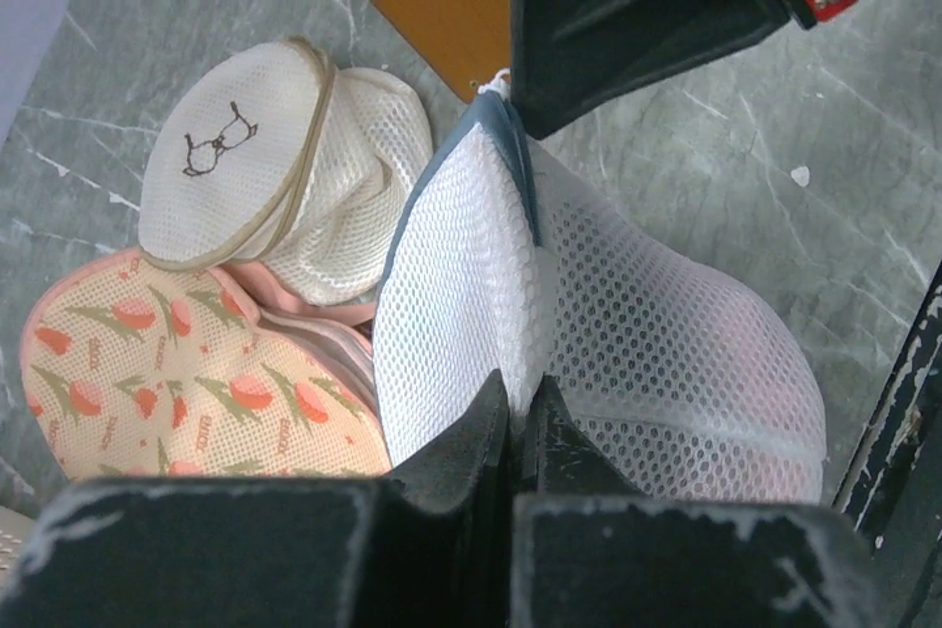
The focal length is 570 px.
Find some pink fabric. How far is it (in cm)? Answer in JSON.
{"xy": [254, 278], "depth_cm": 35.8}
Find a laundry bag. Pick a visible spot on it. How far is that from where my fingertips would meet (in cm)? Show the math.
Where the fingertips would meet: at (528, 384), depth ≈ 14.9 cm
Laundry bag: at (289, 157), depth ≈ 32.3 cm
Ahead = object depth − fingertip depth = 32.3 − 14.9 = 17.4 cm
Right of the fingertips ≈ -14.5 cm
Down from the fingertips ≈ -11.0 cm
Straight-line distance = √(ahead² + right² + down²) = √(17.4² + (-14.5)² + (-11.0)²) = 25.2 cm
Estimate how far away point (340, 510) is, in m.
0.033
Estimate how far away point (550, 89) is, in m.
0.155
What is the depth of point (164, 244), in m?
0.341
